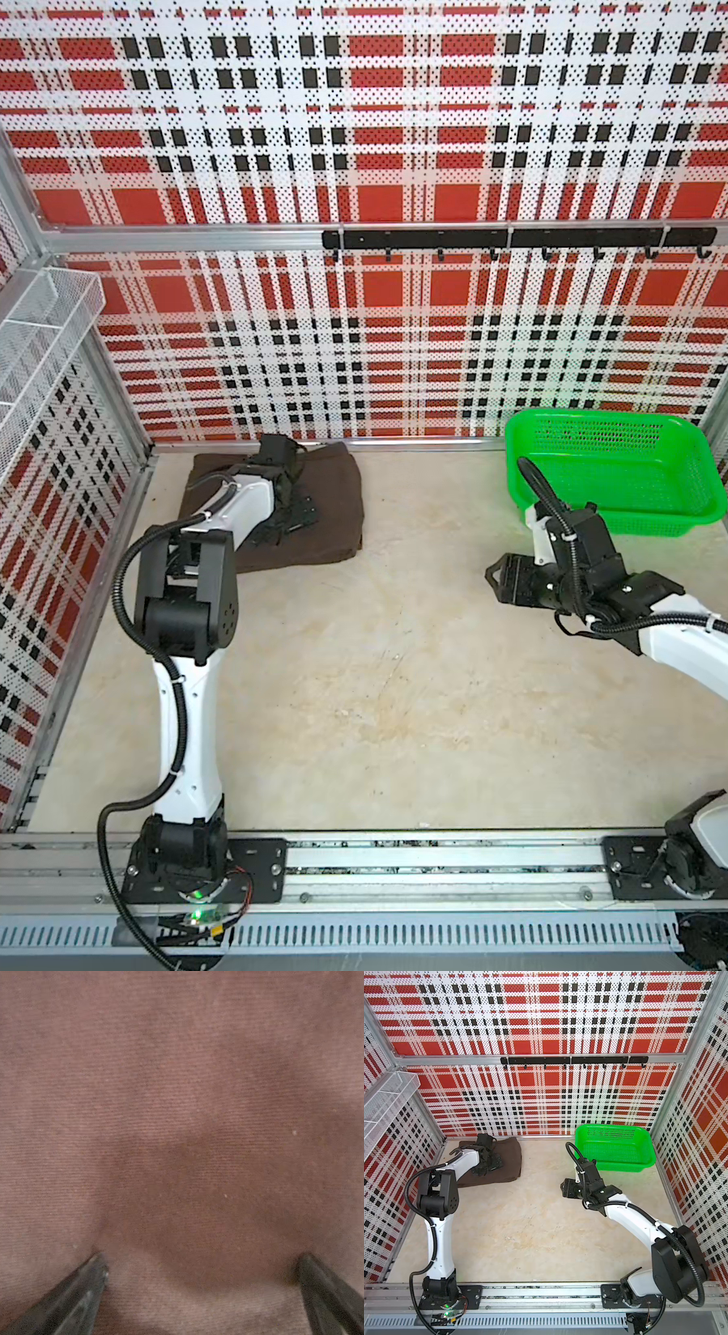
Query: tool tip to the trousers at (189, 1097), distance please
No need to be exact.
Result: Looks like 73 mm.
